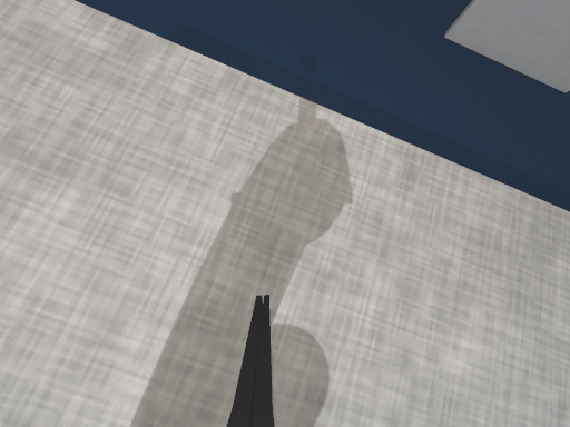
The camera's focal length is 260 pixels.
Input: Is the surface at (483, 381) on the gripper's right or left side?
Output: Right
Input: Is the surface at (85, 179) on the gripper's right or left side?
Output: Left
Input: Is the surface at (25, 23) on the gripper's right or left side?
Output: Left
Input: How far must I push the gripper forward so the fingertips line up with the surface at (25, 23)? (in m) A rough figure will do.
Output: ~0.15 m
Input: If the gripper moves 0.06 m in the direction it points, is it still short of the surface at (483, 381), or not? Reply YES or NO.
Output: NO
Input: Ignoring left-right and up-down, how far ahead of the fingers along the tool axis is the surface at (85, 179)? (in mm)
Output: ~90 mm
